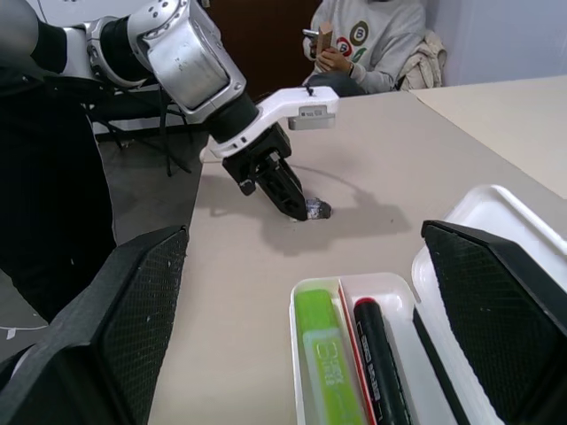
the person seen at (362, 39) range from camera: 1.282 metres
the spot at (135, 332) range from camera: 0.067 metres
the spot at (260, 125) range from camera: 0.293 metres
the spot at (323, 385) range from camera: 0.200 metres
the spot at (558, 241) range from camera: 0.168 metres
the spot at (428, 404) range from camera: 0.206 metres
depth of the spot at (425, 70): 1.218 metres
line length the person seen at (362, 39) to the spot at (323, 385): 1.343 metres
